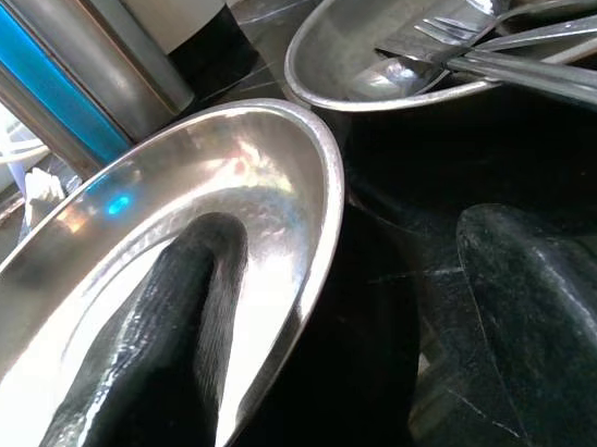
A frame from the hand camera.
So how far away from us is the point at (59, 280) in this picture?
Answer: 217 mm.
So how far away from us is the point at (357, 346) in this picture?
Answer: 118 mm.
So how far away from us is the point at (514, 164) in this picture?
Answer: 132 mm.
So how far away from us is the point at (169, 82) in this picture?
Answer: 298 mm.
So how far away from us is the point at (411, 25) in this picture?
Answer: 205 mm.
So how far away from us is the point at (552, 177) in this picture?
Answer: 123 mm.
